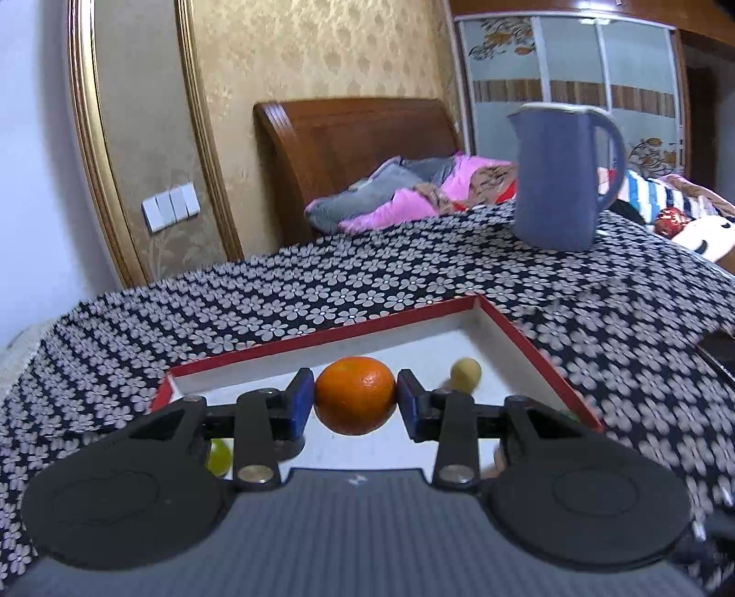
Please compare the surface at 505,425 and the surface at 256,526 and say which is nearer to the camera.
=> the surface at 256,526
Need the farther of the surface at 484,395 and the surface at 451,185 from the camera.
=> the surface at 451,185
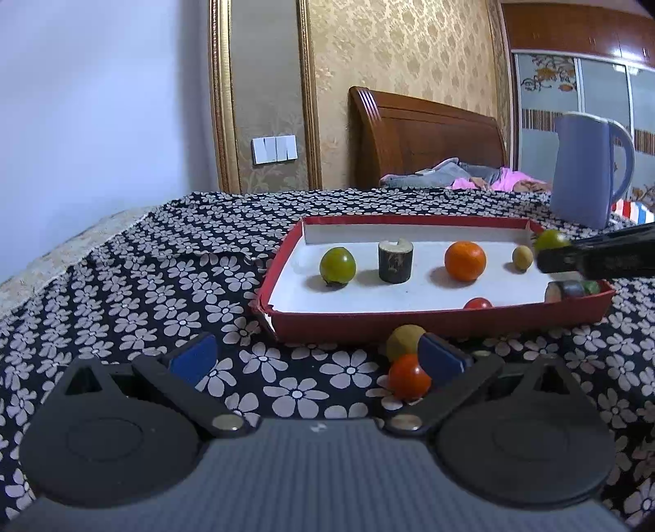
Please compare the surface at 547,162 and the surface at 378,395 and say which is nearer to the camera.
=> the surface at 378,395
Need the farther of the surface at 466,289 and the surface at 439,156 from the camera.
=> the surface at 439,156
